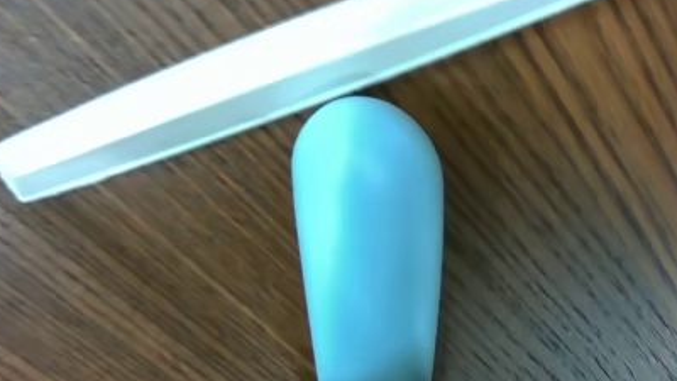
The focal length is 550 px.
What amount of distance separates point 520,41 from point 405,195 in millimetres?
26

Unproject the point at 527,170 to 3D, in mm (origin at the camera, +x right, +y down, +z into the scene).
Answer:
(28, -3, 80)

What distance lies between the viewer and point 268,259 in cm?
8.6

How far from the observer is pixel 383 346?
0.259 ft

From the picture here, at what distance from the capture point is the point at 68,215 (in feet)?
0.28

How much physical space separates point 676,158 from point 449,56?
0.04 meters

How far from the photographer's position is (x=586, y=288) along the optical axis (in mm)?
86

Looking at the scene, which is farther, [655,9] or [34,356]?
[34,356]

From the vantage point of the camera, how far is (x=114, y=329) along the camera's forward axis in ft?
0.30

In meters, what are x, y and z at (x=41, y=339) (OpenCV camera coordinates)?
(-0.049, 0.025, 0.092)

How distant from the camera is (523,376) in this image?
92 millimetres

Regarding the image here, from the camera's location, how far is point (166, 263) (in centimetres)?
8.7

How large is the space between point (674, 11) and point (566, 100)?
18 millimetres

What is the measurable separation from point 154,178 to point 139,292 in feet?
0.06

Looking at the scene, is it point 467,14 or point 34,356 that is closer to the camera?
point 467,14

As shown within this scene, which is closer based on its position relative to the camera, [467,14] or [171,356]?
[467,14]

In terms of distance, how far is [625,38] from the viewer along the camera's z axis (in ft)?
0.24

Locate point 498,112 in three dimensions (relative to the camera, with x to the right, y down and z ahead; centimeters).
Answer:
(2.3, -1.1, 7.7)

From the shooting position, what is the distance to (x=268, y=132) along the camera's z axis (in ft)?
0.26
